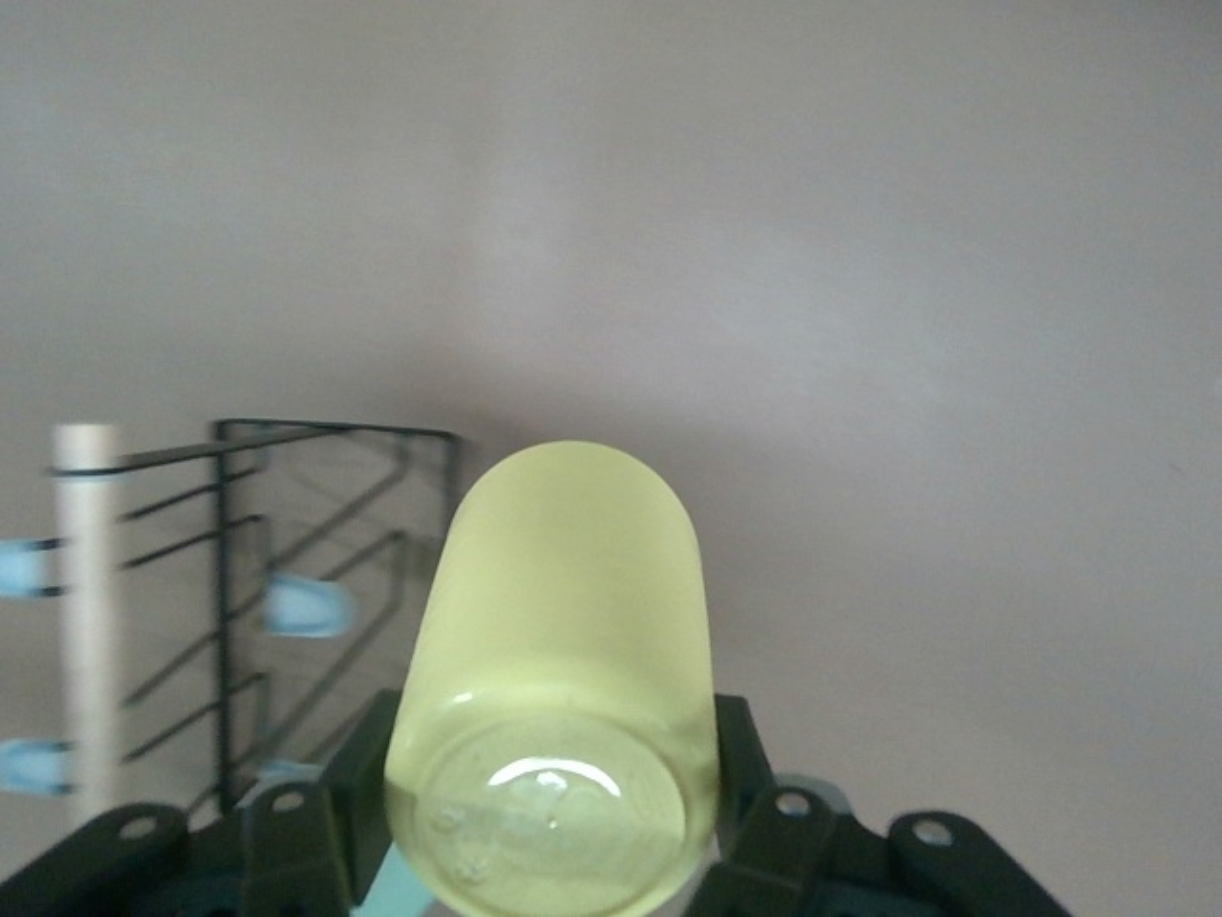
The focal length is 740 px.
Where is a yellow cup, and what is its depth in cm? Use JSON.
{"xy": [554, 755], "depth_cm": 12.5}
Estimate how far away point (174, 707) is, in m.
0.421
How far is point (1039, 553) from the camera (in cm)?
37.0
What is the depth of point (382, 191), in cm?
37.5
